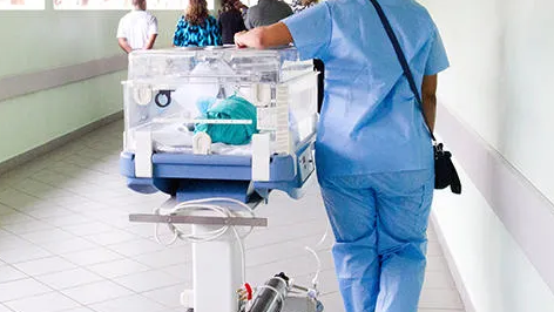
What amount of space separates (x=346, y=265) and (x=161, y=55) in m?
1.06

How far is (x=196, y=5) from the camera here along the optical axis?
6905mm

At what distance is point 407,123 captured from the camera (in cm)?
283

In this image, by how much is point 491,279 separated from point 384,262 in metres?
0.46

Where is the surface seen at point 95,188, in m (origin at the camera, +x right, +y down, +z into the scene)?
(-1.51, 0.27, 6.41)

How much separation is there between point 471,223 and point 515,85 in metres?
1.19

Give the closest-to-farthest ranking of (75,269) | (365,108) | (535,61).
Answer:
(535,61) < (365,108) < (75,269)

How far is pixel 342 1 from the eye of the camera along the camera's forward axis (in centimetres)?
277

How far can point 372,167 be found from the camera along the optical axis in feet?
9.23

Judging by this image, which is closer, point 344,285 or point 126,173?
point 126,173

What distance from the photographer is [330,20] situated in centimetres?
276

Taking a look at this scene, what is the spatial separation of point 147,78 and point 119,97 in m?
8.45

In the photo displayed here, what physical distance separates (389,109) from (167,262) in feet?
6.84

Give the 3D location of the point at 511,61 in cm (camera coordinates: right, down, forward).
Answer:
(80, -33, 273)

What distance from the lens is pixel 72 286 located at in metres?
4.05

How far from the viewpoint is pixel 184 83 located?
2.73 m

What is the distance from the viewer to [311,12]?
2749mm

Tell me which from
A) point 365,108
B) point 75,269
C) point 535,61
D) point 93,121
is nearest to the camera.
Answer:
point 535,61

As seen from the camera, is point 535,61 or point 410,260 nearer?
point 535,61

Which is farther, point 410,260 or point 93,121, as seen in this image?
point 93,121

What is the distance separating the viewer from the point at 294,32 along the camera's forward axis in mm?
2708

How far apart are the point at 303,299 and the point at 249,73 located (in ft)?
3.21

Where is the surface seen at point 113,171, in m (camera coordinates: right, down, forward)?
(-1.51, 0.15, 7.12)
